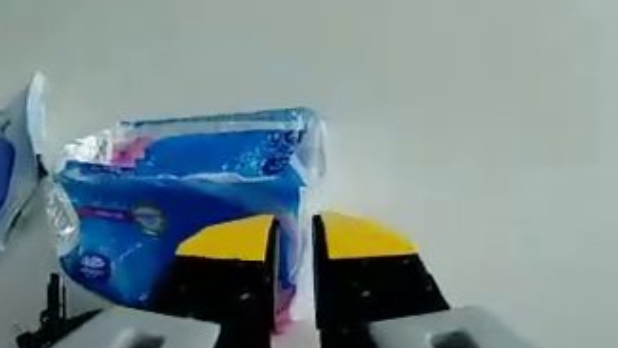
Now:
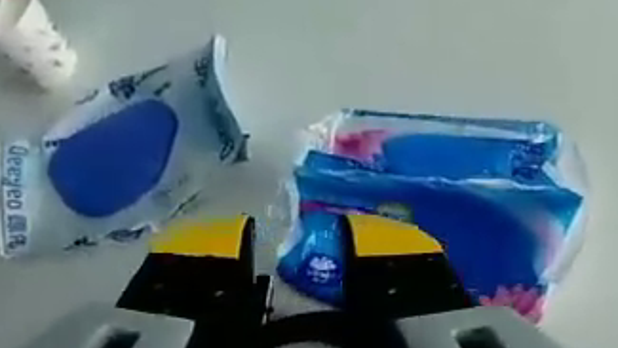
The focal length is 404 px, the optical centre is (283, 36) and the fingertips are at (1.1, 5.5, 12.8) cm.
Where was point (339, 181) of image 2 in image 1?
[93, 184]
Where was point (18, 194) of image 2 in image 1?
out of view
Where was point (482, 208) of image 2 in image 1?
[213, 201]
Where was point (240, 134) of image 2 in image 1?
[36, 155]
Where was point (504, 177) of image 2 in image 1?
[237, 170]
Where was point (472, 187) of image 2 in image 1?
[198, 182]
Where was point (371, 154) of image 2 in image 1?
[134, 160]
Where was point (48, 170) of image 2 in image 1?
out of view
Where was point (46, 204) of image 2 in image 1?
out of view
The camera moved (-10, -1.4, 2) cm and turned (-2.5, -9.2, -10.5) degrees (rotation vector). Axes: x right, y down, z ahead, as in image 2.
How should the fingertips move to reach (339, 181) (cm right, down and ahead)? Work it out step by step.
In image 1: (93, 184)
Lens distortion: too large to triangulate
Depth ≈ 16.7 cm
Right of the camera ≈ 2.4 cm
Down from the camera ≈ 6.3 cm
Offset = (right, down, depth) − fingertips = (2.4, 6.3, 16.7) − (1.1, 5.5, 12.8) = (1.3, 0.8, 3.9) cm
Is that point where the fingertips would close? no
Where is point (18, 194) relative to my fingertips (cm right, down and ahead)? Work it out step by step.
In image 1: out of view, so can't triangulate
Depth ≈ 23.2 cm
Right of the camera ≈ -19.5 cm
Down from the camera ≈ 11.7 cm
Offset = (right, down, depth) − fingertips = (-19.5, 11.7, 23.2) − (1.1, 5.5, 12.8) = (-20.6, 6.2, 10.4) cm
Is that point where the fingertips would close? no
